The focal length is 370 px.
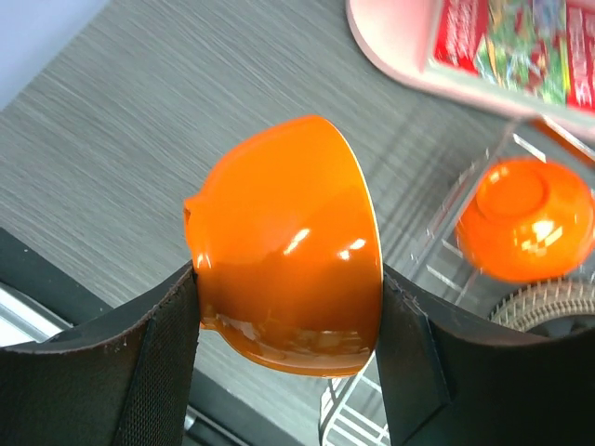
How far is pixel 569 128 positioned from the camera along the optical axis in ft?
1.269

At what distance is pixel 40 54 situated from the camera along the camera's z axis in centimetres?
35.2

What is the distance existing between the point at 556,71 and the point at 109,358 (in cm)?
45.1

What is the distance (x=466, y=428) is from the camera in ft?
0.244

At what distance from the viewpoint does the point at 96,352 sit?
0.066 metres

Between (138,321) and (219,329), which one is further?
(219,329)

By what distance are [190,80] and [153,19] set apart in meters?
0.077

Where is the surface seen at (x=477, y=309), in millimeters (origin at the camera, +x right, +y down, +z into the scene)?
(184, 87, 372)

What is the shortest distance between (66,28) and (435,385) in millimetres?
444

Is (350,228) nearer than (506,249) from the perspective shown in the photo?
Yes

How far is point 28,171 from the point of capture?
0.339 meters

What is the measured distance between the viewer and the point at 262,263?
4.73 inches

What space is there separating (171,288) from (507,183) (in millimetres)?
264

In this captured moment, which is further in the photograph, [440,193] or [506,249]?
[440,193]

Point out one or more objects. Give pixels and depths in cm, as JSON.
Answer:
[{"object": "glossy orange bowl", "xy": [279, 223], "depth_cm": 11.9}]

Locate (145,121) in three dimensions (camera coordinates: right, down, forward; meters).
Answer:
(-0.151, -0.102, 0.358)

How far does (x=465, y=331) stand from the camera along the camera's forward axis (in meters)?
0.080

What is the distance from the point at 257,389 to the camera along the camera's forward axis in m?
0.339
